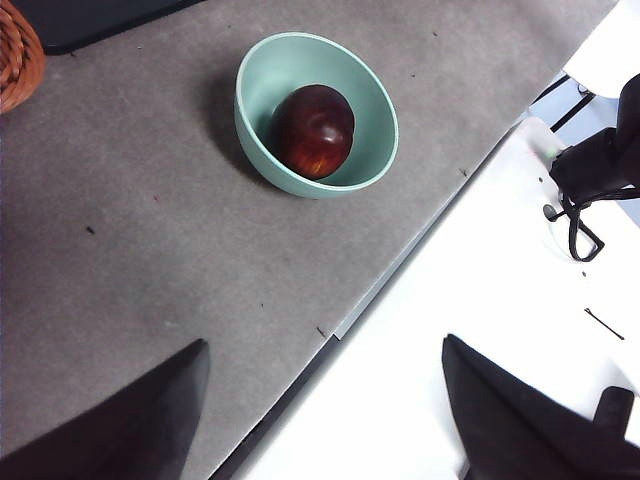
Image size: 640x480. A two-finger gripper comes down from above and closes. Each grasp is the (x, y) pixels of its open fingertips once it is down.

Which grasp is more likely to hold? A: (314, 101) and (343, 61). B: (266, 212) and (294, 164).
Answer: A

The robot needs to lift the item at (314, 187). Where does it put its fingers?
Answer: [[348, 146], [383, 178]]

